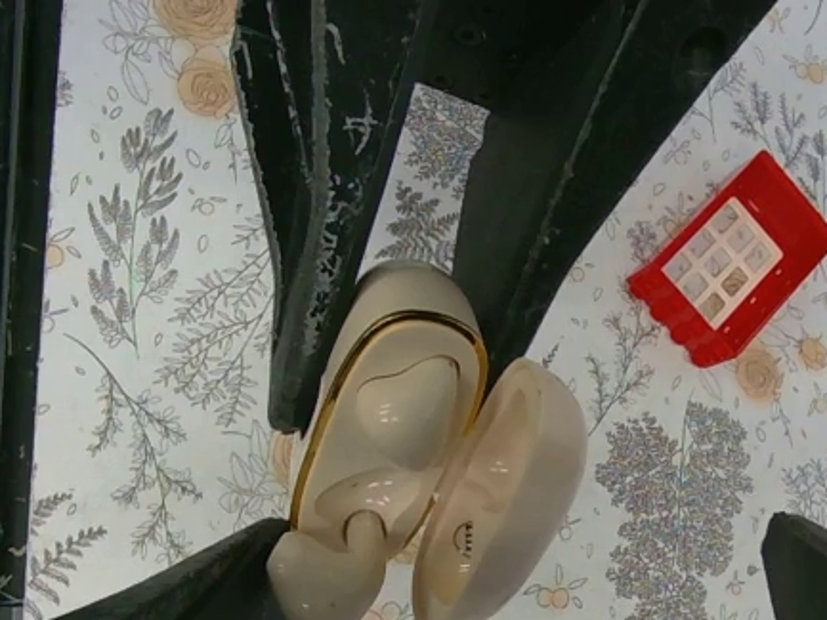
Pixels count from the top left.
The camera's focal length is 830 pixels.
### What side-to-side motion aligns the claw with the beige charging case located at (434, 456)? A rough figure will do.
left 15mm

